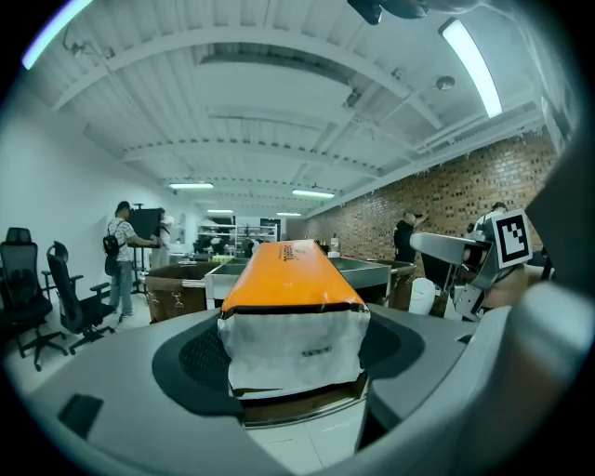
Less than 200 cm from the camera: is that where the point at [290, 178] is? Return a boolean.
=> false
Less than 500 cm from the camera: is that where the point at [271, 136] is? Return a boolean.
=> true
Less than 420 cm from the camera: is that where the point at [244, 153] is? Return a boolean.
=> true
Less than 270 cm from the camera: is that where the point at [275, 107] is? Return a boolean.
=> true
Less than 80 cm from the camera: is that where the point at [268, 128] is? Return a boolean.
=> false
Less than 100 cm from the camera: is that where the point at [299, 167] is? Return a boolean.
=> false
